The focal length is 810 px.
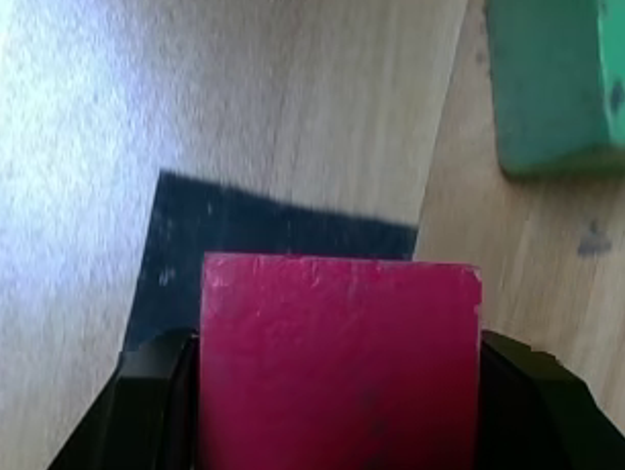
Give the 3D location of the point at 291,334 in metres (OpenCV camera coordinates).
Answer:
(-0.003, 0.014, 0.112)

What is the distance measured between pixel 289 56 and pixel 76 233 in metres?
0.051

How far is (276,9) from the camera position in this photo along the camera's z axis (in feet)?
0.500

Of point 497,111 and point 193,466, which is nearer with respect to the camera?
point 193,466

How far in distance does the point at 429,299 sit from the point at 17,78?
8.3cm

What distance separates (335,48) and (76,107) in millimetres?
49

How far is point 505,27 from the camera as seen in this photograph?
0.148 m

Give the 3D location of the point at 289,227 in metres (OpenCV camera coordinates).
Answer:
(-0.004, -0.001, 0.150)

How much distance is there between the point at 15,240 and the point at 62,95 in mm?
27

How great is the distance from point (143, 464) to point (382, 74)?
0.093 meters

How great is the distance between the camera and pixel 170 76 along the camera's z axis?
148mm

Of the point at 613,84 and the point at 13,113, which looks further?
the point at 13,113

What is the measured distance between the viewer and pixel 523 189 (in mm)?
158

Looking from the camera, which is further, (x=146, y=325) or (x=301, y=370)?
(x=146, y=325)

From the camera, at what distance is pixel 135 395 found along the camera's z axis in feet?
0.323

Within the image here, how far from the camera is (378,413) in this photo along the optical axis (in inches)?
4.47

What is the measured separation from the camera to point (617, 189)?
0.530 ft

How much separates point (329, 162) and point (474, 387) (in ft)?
0.180

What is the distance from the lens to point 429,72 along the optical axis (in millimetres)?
156

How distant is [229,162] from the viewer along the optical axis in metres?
0.149

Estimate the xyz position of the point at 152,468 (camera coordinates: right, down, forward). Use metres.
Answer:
(-0.018, 0.026, 0.086)
